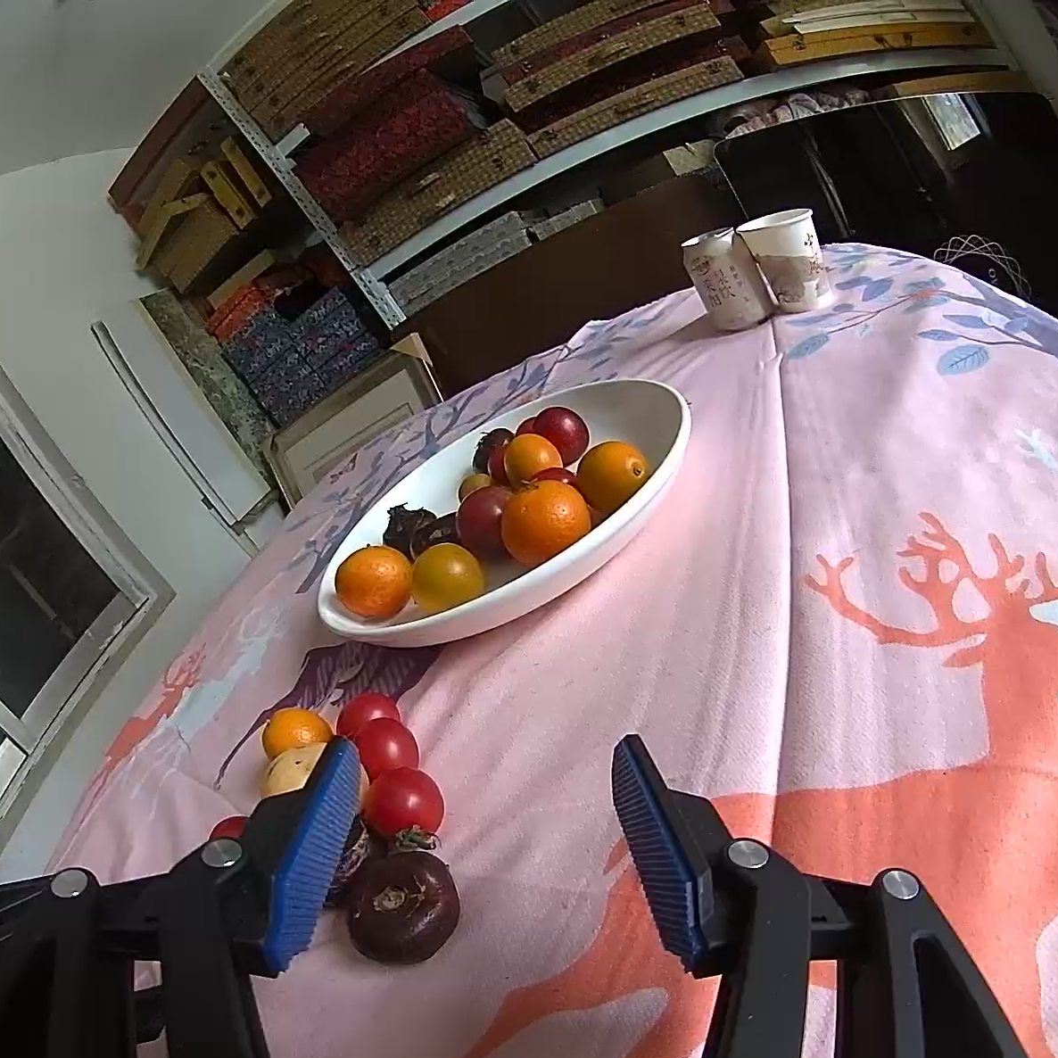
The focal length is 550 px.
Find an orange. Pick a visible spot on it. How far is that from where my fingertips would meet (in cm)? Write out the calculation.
Where the fingertips would meet: at (493, 759), depth ≈ 12.9 cm
Orange: at (546, 517), depth ≈ 25.5 cm
Forward = object depth - fingertip depth = 25.5 - 12.9 = 12.6 cm
Right of the fingertips ≈ 2.6 cm
Down from the fingertips ≈ -7.9 cm
Straight-line distance = √(forward² + right² + down²) = √(12.6² + 2.6² + (-7.9)²) = 15.1 cm
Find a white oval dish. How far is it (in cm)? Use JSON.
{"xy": [640, 412], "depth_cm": 33.2}
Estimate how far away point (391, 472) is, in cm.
63.4
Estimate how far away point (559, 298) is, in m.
1.138
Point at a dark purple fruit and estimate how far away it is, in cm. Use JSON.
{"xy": [402, 912], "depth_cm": 15.1}
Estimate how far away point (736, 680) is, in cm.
17.0
